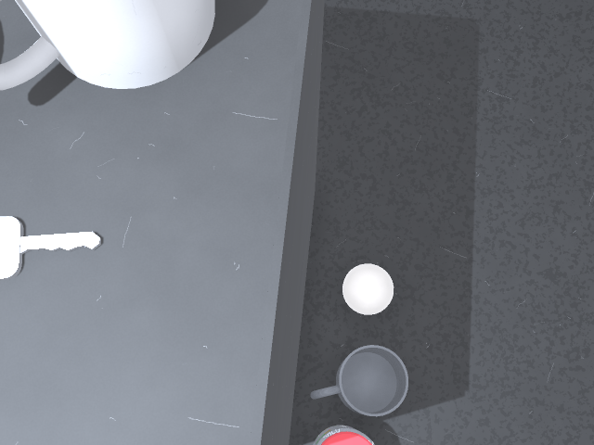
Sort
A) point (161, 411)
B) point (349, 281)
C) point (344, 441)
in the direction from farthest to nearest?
point (349, 281) → point (344, 441) → point (161, 411)

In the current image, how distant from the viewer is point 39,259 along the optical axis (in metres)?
0.256

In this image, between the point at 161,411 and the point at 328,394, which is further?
the point at 328,394

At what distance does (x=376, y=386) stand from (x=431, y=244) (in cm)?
21.4

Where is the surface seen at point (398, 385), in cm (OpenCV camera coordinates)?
(13.3, 21.3, 82.4)

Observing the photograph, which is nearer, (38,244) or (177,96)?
(38,244)

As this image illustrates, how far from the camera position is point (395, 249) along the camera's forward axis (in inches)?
35.21

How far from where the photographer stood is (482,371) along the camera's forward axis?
847 mm

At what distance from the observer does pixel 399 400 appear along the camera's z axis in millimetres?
762

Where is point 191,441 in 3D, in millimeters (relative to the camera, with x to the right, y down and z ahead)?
(-40, 82, 236)

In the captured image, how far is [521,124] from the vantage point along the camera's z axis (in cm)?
94.5

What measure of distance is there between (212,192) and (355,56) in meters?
0.769

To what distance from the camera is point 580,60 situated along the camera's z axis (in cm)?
97.4

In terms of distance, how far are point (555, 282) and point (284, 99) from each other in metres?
0.721

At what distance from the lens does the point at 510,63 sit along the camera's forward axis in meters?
0.974

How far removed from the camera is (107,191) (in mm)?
263

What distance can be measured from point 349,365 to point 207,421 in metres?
0.629
